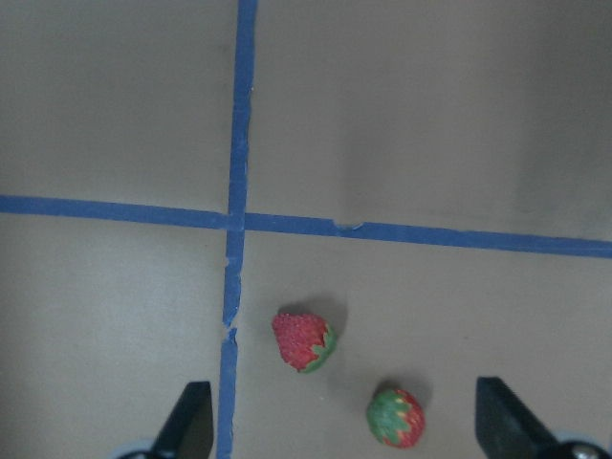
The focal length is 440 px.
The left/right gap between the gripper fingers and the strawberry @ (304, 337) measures 1.4 centimetres left.
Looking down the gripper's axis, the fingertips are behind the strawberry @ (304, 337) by 7.3 centimetres.
